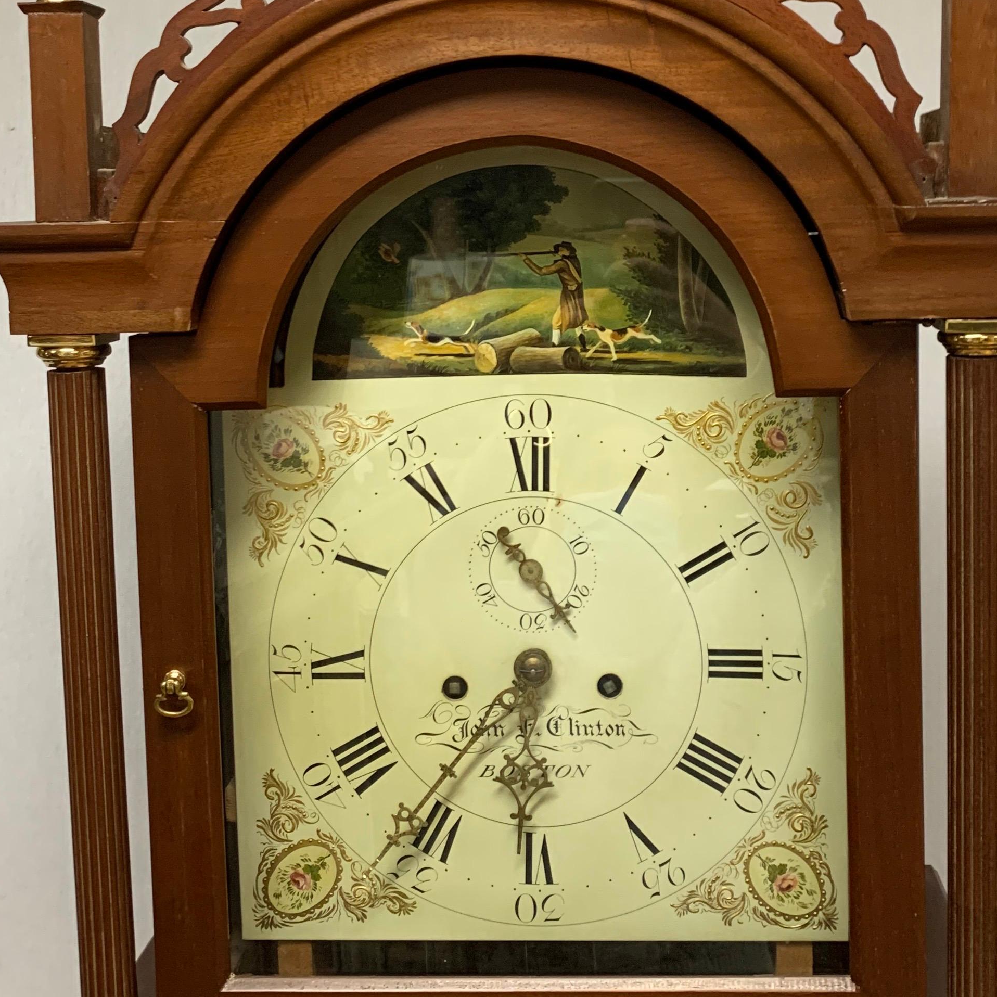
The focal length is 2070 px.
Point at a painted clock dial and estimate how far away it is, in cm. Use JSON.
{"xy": [549, 544], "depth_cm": 108.2}
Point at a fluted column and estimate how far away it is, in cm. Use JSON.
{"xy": [978, 690], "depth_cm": 105.2}
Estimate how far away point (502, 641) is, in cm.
108.4
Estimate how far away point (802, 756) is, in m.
1.08
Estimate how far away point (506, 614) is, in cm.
108.4
